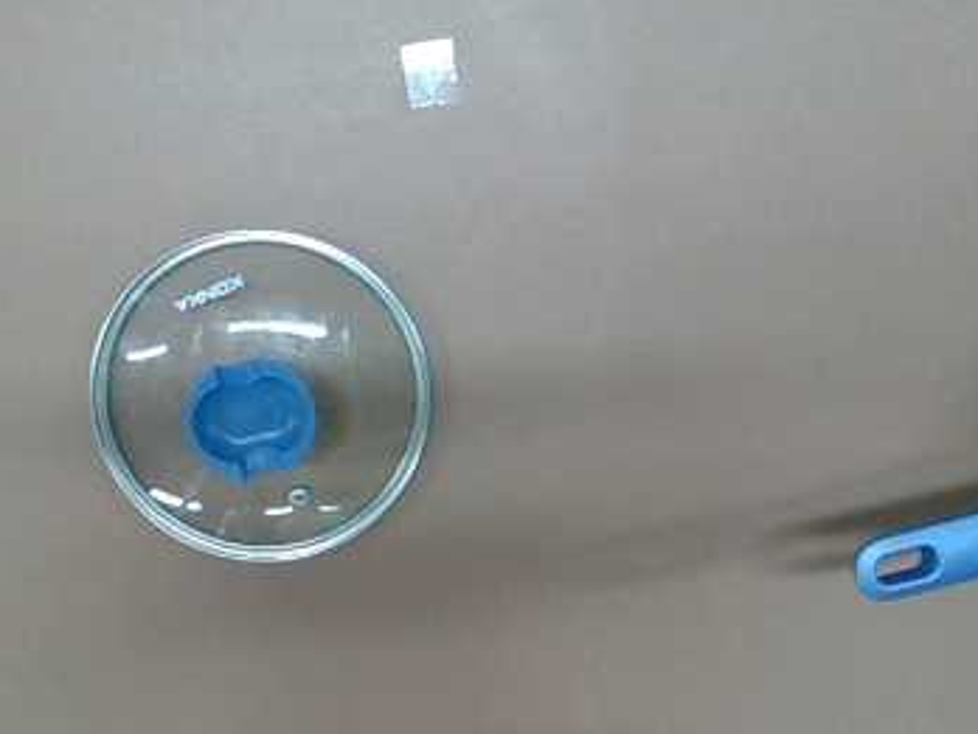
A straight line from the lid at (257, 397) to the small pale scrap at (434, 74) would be one hundred seventy-eight millimetres long.
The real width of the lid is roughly one hundred seventy millimetres.
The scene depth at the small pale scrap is five hundred twenty-seven millimetres.
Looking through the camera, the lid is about five hundred seven millimetres away.
